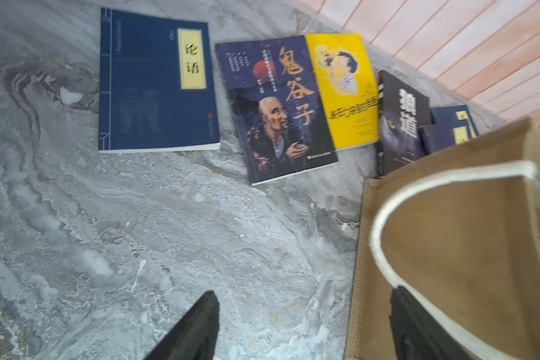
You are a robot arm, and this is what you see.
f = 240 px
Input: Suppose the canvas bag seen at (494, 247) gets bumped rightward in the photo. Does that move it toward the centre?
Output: No.
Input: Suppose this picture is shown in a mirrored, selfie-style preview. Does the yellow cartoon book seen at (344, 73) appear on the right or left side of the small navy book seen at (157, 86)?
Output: Left.
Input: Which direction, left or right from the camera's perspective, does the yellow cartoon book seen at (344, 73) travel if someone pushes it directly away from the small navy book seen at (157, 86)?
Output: Right.
